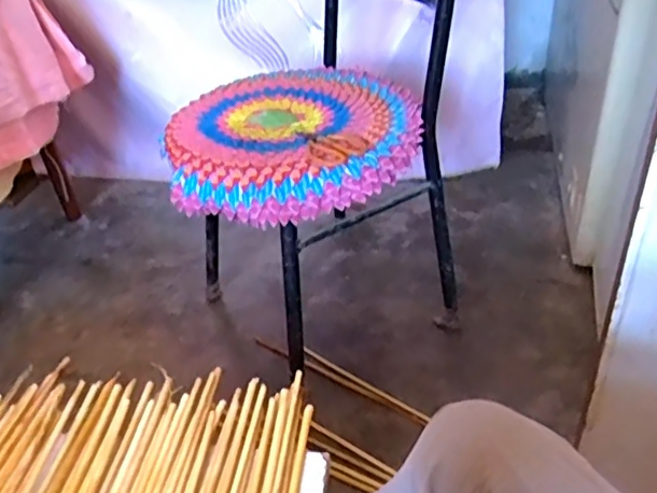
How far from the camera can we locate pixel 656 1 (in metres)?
0.934

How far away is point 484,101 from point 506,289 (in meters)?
0.420

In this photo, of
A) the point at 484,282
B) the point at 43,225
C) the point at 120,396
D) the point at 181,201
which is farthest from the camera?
the point at 43,225

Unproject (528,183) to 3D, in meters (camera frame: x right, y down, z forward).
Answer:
(0.453, -0.143, 1.399)

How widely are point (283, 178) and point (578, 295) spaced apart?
620 millimetres

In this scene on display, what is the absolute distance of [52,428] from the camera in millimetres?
619

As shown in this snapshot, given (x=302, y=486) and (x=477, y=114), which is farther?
(x=477, y=114)

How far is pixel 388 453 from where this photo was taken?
907 millimetres

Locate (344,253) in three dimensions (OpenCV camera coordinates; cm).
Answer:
(3.2, 1.4, 126.0)

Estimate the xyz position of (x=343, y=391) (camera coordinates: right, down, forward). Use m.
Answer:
(0.024, 0.236, 1.007)

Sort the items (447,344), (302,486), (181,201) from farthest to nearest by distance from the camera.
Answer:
(447,344)
(181,201)
(302,486)

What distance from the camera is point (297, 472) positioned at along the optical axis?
0.568 m

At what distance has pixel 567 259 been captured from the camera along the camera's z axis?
116.8 cm

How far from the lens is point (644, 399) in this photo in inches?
26.30

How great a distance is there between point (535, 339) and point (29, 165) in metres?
1.263

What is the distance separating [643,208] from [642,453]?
1.052ft

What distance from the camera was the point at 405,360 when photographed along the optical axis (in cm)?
105.7

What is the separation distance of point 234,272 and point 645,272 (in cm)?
81.8

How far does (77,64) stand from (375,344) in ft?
2.668

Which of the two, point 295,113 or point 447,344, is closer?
point 295,113

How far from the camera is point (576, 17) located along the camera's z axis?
1251mm

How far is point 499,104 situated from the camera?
4.366 ft

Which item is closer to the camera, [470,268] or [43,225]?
[470,268]
